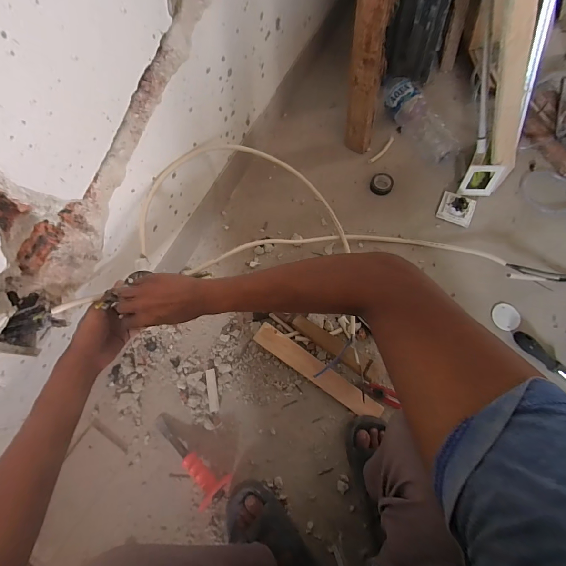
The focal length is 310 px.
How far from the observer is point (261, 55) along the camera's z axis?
2.275 feet

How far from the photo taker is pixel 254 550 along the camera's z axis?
0.480m

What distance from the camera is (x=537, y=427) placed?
17.7 cm

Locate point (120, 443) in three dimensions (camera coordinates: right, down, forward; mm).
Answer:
(-339, 335, 647)

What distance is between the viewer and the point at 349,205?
2.700 ft

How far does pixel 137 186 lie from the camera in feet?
1.722

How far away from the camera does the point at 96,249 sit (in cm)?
51.2

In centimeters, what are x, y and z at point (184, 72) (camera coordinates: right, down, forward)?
(-16.2, -34.5, 50.8)

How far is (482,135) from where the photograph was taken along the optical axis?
2.453ft

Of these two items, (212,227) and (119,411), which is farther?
(212,227)

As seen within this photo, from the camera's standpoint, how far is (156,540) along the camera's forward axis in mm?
590

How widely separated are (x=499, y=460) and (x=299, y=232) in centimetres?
67.4

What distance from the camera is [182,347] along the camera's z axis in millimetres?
714

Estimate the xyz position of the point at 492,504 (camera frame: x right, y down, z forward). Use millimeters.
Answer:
(110, 116, 163)

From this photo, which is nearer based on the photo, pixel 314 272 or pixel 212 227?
pixel 314 272

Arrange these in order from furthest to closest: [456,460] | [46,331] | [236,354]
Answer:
[236,354] > [46,331] > [456,460]

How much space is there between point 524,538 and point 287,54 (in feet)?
3.162

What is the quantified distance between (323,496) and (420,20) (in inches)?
45.02

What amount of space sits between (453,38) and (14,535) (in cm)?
131.8

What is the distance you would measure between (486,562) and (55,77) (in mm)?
553

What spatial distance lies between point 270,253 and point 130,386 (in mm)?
440

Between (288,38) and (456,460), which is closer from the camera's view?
(456,460)

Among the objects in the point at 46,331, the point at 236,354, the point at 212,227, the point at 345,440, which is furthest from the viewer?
the point at 212,227
